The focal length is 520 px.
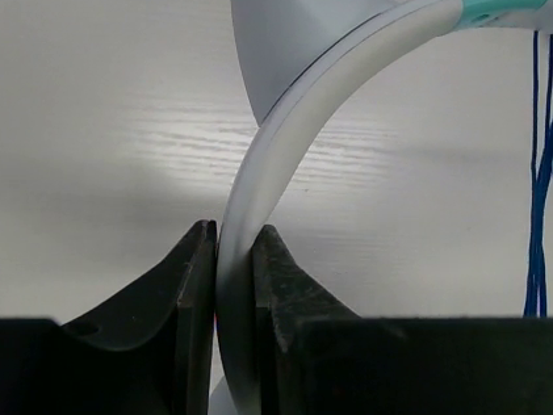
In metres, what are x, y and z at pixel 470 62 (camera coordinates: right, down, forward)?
(0.141, -0.105, 0.372)

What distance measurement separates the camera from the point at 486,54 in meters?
0.38

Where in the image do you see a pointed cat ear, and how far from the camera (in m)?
(284, 12), 0.116 m

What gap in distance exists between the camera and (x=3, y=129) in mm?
265

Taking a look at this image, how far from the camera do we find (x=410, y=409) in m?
0.03

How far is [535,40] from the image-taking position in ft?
1.26

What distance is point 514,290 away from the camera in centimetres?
36.4

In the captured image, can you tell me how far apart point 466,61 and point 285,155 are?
300mm

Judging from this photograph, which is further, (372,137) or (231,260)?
(372,137)

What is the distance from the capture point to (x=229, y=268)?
0.12 meters

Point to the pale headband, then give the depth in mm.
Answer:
(284, 124), 116 mm

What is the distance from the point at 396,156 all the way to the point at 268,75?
0.776 ft

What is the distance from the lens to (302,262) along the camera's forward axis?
31.5cm

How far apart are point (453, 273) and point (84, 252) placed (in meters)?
0.23

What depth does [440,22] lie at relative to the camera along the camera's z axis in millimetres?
117

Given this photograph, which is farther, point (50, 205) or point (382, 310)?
point (382, 310)

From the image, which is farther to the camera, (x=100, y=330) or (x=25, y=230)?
(x=25, y=230)

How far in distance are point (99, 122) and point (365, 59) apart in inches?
8.11

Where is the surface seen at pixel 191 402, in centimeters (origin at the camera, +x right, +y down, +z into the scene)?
(-1.5, 3.5, 9.3)
